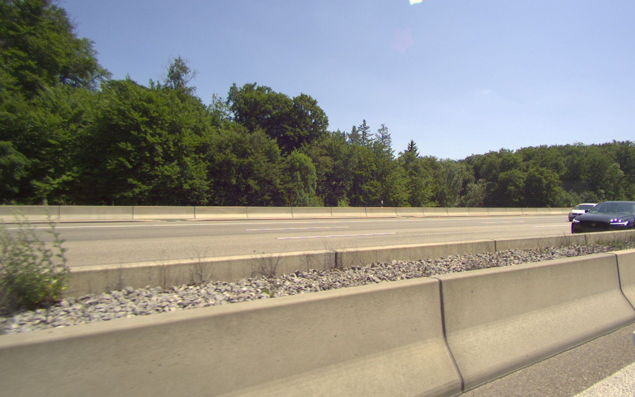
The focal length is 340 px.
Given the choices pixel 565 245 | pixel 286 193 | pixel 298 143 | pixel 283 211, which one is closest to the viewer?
pixel 565 245

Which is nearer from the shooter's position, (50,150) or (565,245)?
(565,245)

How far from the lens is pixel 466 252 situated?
550cm

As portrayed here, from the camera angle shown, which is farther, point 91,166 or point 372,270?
point 91,166

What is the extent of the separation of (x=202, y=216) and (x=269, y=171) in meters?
20.9

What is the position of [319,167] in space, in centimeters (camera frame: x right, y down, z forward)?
(43, -545, 6092)

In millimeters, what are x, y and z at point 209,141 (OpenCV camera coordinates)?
(-13089, -6620, 40965)

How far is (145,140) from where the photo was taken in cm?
3353

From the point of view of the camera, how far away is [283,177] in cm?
4630

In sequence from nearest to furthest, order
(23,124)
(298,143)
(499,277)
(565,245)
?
(499,277)
(565,245)
(23,124)
(298,143)

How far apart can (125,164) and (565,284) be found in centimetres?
3680

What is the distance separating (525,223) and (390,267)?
20.9 meters

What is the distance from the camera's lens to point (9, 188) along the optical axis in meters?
31.3

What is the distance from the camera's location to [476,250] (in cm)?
599

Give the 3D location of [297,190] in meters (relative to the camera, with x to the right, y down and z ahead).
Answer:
(-2.63, -0.97, 44.11)

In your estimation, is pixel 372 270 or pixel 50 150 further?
pixel 50 150

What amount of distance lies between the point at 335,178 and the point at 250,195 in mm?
32907

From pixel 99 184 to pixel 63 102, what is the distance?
965 cm

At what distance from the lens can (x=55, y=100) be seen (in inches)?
1337

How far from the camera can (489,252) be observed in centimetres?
584

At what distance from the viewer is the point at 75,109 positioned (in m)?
34.8

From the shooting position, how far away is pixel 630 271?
4862 mm

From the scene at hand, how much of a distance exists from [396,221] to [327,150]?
45.9 meters
